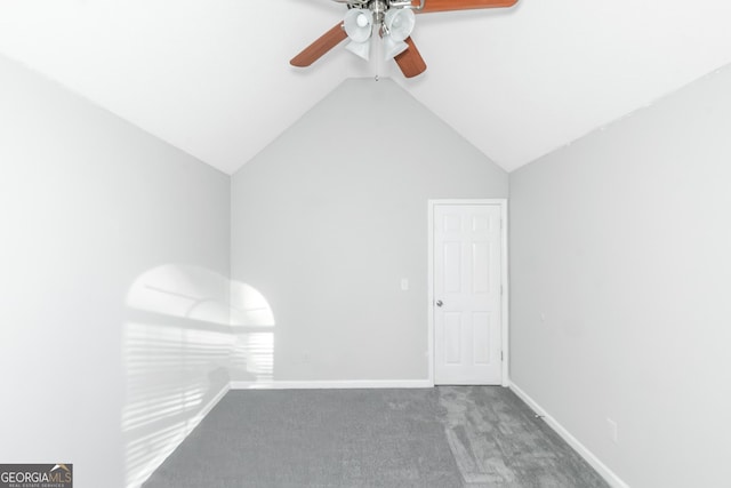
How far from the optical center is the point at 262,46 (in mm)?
2654

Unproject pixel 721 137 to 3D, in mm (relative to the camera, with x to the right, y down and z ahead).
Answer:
(1603, -479, 1735)

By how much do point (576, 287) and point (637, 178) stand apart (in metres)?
0.99

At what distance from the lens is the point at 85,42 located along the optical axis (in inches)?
69.0

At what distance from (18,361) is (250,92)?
230 centimetres

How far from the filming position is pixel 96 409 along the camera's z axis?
2.06 meters

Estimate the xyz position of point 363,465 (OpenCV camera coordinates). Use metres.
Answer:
(-0.01, 1.55, 2.70)

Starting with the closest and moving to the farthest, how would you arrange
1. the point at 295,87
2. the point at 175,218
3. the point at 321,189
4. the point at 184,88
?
the point at 184,88
the point at 175,218
the point at 295,87
the point at 321,189

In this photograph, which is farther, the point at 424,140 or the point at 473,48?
the point at 424,140

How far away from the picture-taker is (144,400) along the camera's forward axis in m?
2.52

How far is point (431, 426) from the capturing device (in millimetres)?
3281

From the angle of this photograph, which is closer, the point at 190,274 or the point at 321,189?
the point at 190,274

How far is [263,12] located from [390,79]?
7.11 ft

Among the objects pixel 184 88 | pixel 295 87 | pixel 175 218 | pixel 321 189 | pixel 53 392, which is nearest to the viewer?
pixel 53 392

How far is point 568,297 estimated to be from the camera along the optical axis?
3.07m

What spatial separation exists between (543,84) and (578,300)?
5.22 ft

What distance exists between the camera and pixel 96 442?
6.79 ft

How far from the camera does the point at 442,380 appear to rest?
4.29m

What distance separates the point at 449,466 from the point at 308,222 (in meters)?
2.67

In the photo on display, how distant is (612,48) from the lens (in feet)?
6.61

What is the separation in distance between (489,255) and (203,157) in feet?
10.2

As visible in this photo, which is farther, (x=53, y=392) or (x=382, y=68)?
(x=382, y=68)

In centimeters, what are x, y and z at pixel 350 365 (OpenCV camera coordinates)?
(-17, 134, 425)
